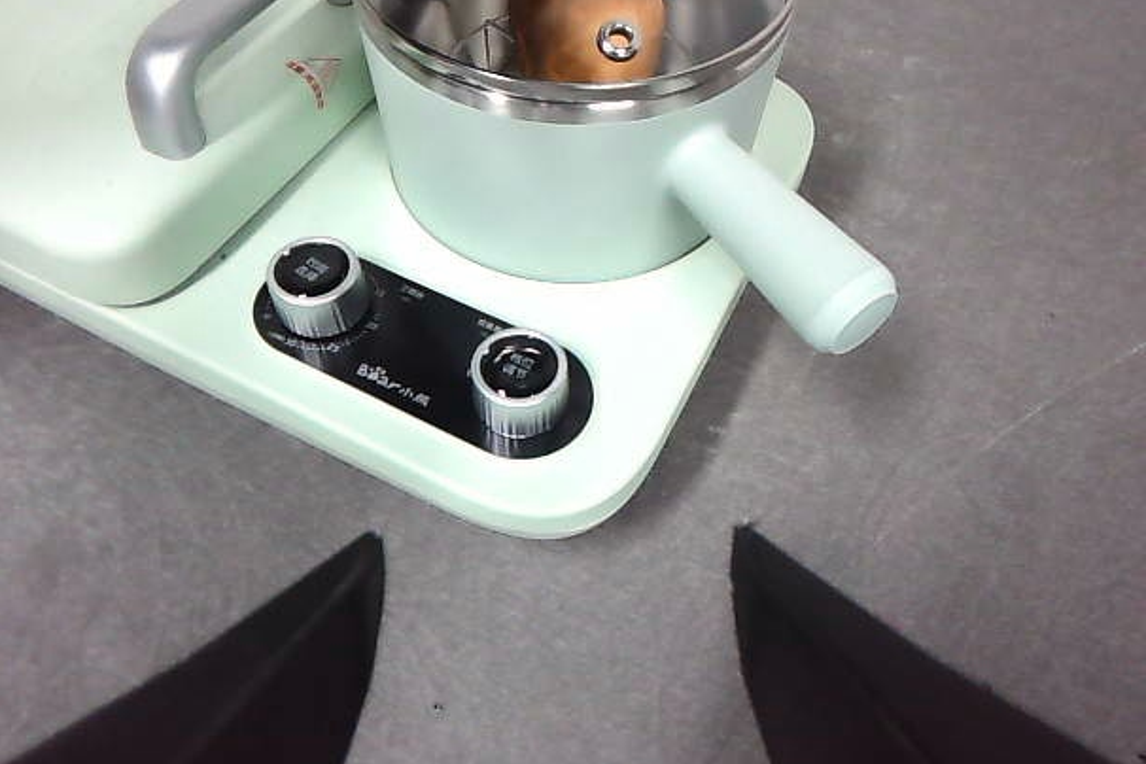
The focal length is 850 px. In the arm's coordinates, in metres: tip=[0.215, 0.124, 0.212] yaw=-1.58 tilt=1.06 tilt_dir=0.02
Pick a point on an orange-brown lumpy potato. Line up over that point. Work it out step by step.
Orange-brown lumpy potato: pixel (583, 6)
Where the gripper would land: below the image
Gap right in the image ≈ 0.005 m
Gap up in the image ≈ 0.227 m
Image right, in the arm's axes = (cos(yaw), sin(yaw)) = (cos(-1.58), sin(-1.58)) = (-0.009, -1.000)
Image up, in the arm's axes = (-sin(yaw), cos(yaw)) = (1.000, -0.009)
Move = gap right × image right + gap up × image up = 0.005 × (-0.009, -1.000) + 0.227 × (1.000, -0.009) = (0.227, -0.007) m
Target = tip + move = (0.215, 0.124) + (0.227, -0.007) = (0.442, 0.117) m
Length of the move = √(0.227² + (-0.007)²) = 0.227 m
Lined up already (within 0.02 m)? 0.227 ≥ 0.02, so no
